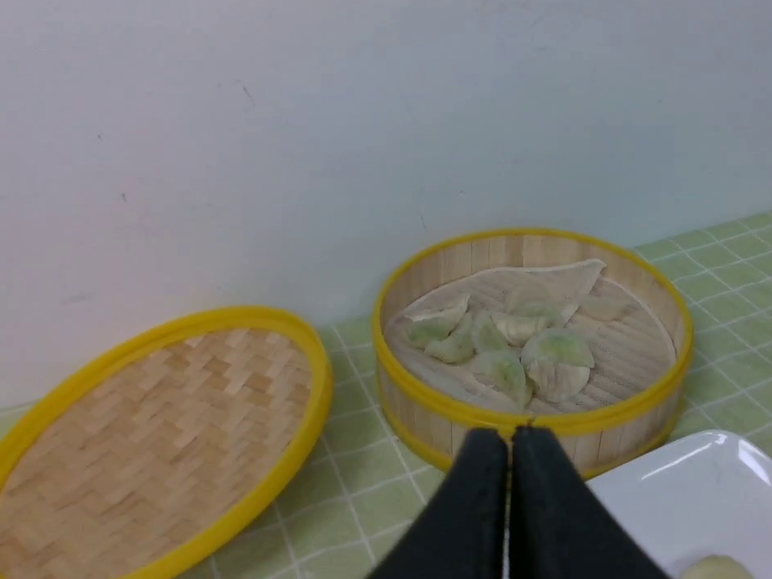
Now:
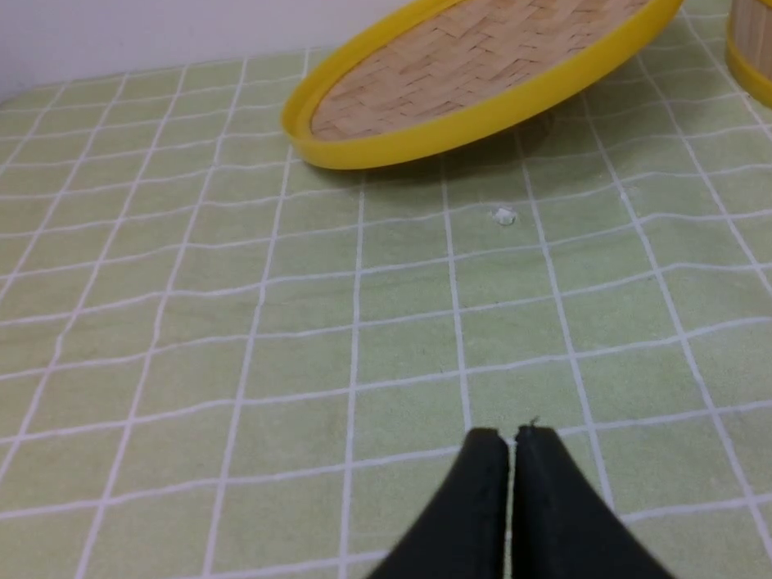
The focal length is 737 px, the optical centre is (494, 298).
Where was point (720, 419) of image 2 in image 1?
out of view
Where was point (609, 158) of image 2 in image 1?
[287, 531]
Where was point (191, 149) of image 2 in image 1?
out of view
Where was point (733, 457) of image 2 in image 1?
out of view
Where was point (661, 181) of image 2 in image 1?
[332, 555]
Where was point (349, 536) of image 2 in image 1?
out of view
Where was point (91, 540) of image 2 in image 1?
out of view
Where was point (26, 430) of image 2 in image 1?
out of view
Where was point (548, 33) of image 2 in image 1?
[221, 406]
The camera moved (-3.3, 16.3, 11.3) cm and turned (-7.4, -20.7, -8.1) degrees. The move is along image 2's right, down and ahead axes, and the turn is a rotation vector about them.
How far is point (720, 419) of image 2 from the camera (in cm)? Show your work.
Match in image 1: out of view, so can't triangulate
Depth: about 28.3 cm
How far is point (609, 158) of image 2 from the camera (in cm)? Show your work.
Match in image 1: (287, 531)
Lens distortion: small
Without the rotation = (287, 531) rotated by (7.4, 20.7, 8.1) degrees = (538, 411)
Disparity in y = 411 - 158 = 253 px
Pixels from centre = 411 - 298 = 113 px
Depth = (focal length * move down - pixels from centre * move ahead) / disparity = (737 * 16.3 - 113 * 11.3) / 253 = (12013.1 - 1276.9) / 253 = 10736.2 / 253 = 42.4 cm
